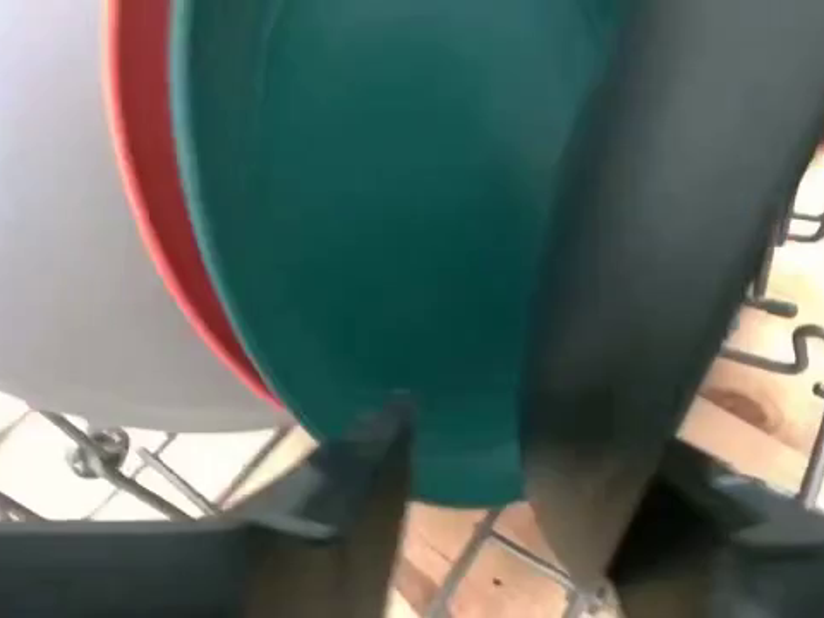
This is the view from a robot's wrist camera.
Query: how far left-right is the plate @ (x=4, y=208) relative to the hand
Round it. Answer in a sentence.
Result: Lining my fingers up with the plate @ (x=4, y=208) takes a sideways move of 11cm to the left.
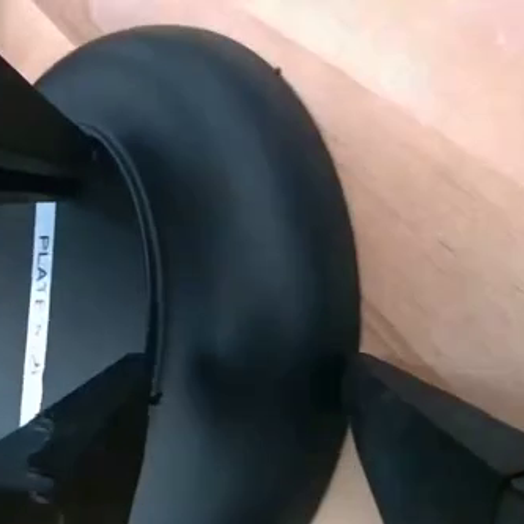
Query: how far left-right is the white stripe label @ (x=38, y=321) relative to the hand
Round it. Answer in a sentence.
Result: Lining my fingers up with the white stripe label @ (x=38, y=321) takes a sideways move of 6cm to the left.
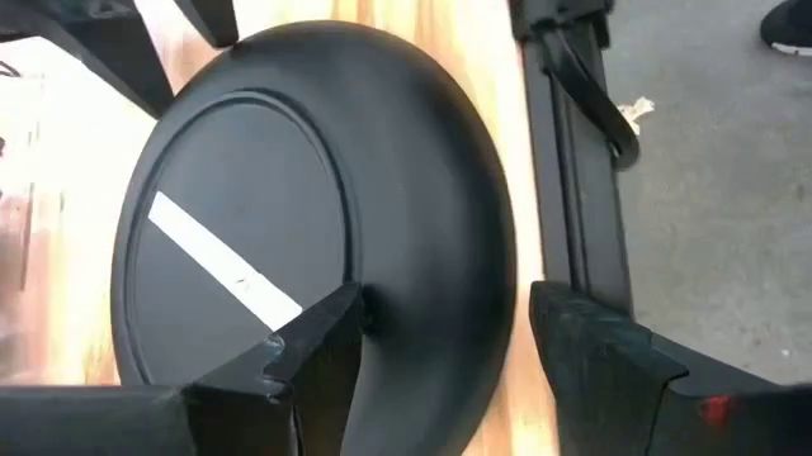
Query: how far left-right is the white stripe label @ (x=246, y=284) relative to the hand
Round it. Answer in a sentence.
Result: Lining my fingers up with the white stripe label @ (x=246, y=284) takes a sideways move of 6cm to the left.
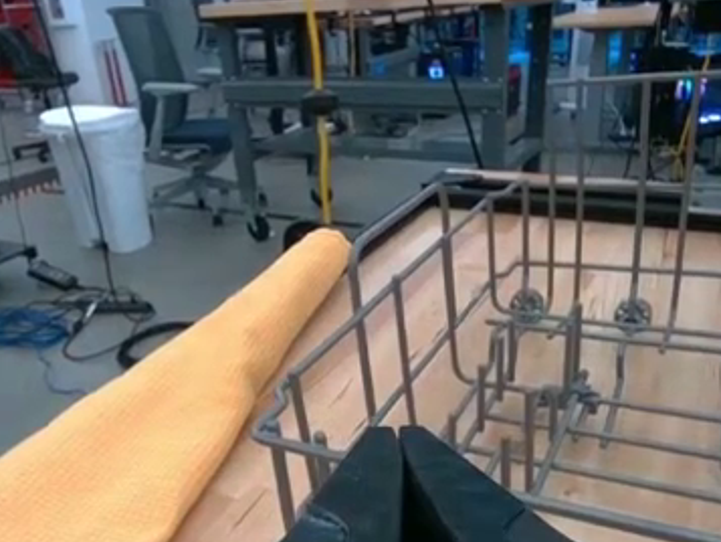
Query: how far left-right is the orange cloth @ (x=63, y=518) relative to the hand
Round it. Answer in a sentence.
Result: Lining my fingers up with the orange cloth @ (x=63, y=518) takes a sideways move of 14cm to the left.
